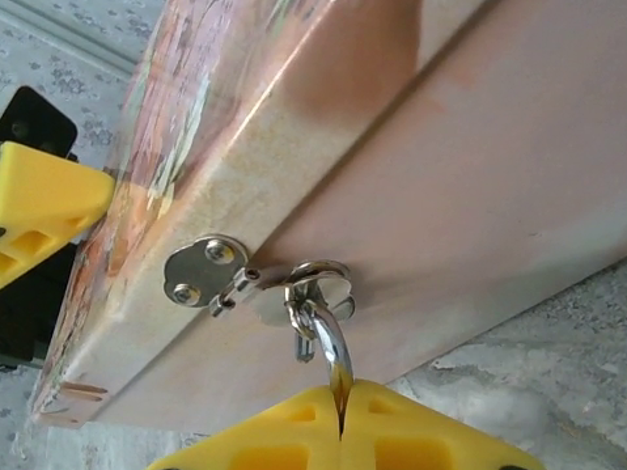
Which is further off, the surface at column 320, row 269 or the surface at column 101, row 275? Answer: The surface at column 101, row 275.
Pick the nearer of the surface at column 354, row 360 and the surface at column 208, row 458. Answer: The surface at column 208, row 458.
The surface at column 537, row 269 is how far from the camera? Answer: Approximately 11.1cm.
